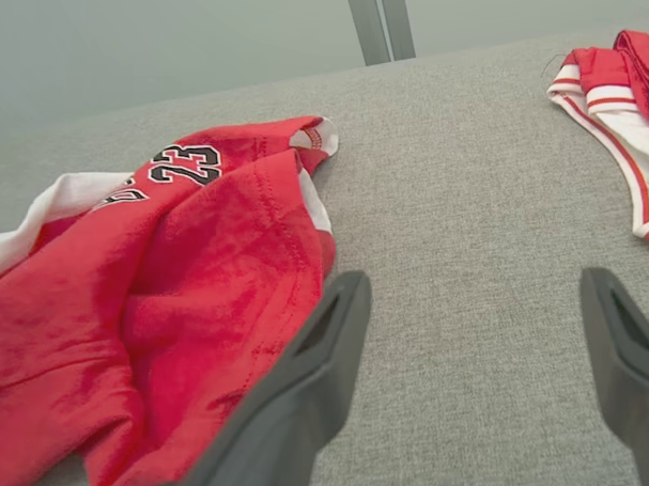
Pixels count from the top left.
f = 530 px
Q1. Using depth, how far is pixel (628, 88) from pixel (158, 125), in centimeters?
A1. ~35 centimeters

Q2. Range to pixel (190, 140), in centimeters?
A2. It's about 29 centimeters away.

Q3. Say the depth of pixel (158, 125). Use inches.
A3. Roughly 18 inches.

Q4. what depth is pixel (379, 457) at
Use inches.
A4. Roughly 7 inches from the viewpoint.

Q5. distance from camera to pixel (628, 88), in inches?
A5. Estimated at 10 inches.

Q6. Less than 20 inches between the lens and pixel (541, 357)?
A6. yes

